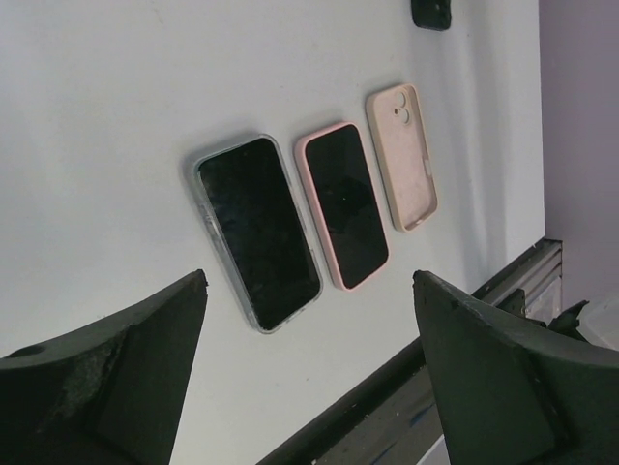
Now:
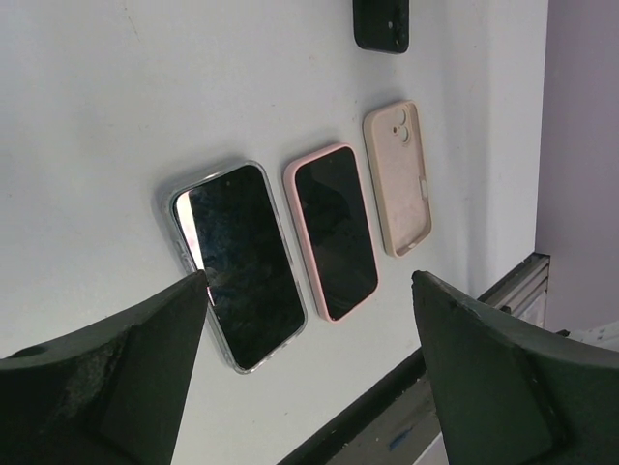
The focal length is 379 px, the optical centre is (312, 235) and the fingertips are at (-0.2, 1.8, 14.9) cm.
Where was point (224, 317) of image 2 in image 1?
[246, 278]
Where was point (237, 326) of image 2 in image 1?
[258, 288]
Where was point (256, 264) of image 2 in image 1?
[274, 230]
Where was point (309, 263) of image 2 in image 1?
[322, 233]
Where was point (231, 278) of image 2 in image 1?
[251, 241]
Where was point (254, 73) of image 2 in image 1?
[264, 57]
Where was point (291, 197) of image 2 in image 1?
[302, 169]
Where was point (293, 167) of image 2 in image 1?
[303, 141]
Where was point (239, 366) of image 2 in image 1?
[261, 327]
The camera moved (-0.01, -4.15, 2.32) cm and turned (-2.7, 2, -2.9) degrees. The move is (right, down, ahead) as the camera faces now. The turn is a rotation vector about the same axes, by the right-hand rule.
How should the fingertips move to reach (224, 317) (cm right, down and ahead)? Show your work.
Same point in image 1: (246, 278)
Lens distortion: small
Corrected for the turn = (246, 278) rotated by (2.7, -2, 2.9) degrees = (231, 256)
Disparity in y = 256 - 317 = -61 px
Pixels from centre = 256 - 235 = 21 px
Depth = (focal length × move down - pixels from centre × move ahead) / disparity = (379 × (-4.15) - 21 × 2.32) / (-61) = (-1572.85 - 48.72) / (-61) = -1621.57 / (-61) = 26.6 cm
Right of the camera = (x - centre x) × depth / focal length = (224 - 312) × 26.6 / 379 = -6.2 cm
Down from the camera = (y - centre y) × depth / focal length = (317 - 235) × 26.6 / 379 = 5.8 cm
From the fingertips = (right, down, depth) - fingertips = (-6.2, 5.8, 26.6) - (-0.2, 1.8, 14.9) = (-6.0, 4.0, 11.7) cm
Between the fingers? no
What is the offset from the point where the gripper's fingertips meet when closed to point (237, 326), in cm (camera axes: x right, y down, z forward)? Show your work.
Same point in image 1: (258, 288)
Lens distortion: small
Corrected for the turn = (258, 288) rotated by (2.7, -2, 2.9) degrees = (243, 267)
Disparity in y = 267 - 326 = -59 px
Pixels from centre = 267 - 235 = 32 px
Depth = (focal length × move down - pixels from centre × move ahead) / disparity = (379 × (-4.15) - 32 × 2.32) / (-59) = (-1572.85 - 74.24) / (-59) = -1647.09 / (-59) = 27.9 cm
Right of the camera = (x - centre x) × depth / focal length = (237 - 312) × 27.9 / 379 = -5.5 cm
Down from the camera = (y - centre y) × depth / focal length = (326 - 235) × 27.9 / 379 = 6.7 cm
From the fingertips = (right, down, depth) - fingertips = (-5.5, 6.7, 27.9) - (-0.2, 1.8, 14.9) = (-5.3, 4.9, 13.0) cm
Between the fingers? no
